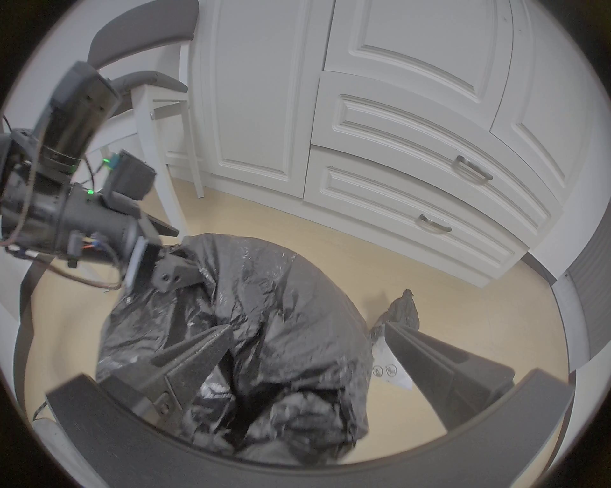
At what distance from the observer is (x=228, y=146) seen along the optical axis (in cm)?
48.1

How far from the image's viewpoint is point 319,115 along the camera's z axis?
32.8cm

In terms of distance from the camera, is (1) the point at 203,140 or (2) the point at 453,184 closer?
(2) the point at 453,184

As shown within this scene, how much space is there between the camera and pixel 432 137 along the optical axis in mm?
263

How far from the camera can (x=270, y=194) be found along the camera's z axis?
56.9 cm

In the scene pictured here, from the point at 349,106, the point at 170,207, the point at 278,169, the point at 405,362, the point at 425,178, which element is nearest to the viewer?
the point at 405,362

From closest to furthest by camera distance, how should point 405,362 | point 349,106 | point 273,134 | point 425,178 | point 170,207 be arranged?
point 405,362, point 170,207, point 349,106, point 425,178, point 273,134

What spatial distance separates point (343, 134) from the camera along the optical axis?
13.47 inches

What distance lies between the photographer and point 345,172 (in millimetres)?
415

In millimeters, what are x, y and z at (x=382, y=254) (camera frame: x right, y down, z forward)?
(258, 34, 521)

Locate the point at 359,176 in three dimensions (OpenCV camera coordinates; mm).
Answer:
(143, -182, 408)

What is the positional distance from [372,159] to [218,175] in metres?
0.57

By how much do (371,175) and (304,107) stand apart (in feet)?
0.79

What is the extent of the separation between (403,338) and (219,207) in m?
0.67

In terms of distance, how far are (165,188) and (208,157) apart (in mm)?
414

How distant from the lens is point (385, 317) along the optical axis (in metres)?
0.30

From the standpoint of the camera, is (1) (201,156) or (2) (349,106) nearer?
(2) (349,106)

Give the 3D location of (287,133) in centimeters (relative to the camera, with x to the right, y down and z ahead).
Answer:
(-4.8, -30.0, 39.4)

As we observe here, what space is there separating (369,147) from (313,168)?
0.526ft

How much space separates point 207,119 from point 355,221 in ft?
2.02

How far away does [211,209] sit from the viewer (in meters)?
0.57

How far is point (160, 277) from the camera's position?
112 millimetres

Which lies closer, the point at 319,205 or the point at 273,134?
the point at 273,134
